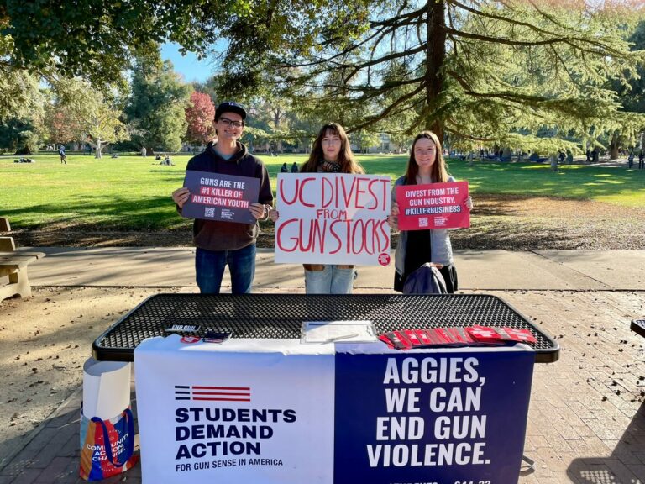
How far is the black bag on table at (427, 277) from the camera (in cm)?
329.1
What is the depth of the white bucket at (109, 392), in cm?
257.4
